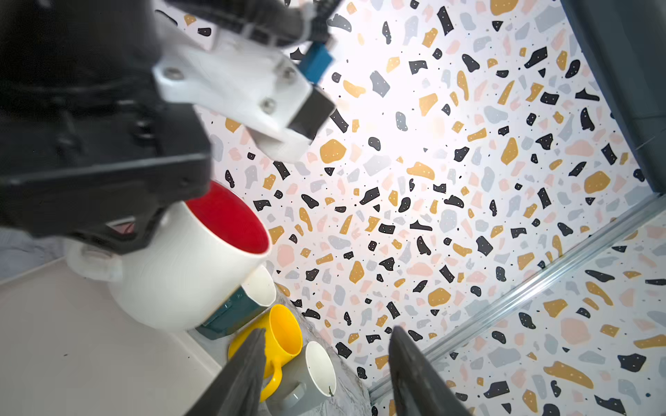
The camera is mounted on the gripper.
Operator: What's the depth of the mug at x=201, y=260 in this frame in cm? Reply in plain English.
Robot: 14.4 cm from the camera.
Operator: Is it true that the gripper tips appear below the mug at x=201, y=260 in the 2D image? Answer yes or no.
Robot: Yes.
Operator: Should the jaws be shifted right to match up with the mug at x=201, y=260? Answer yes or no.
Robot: no
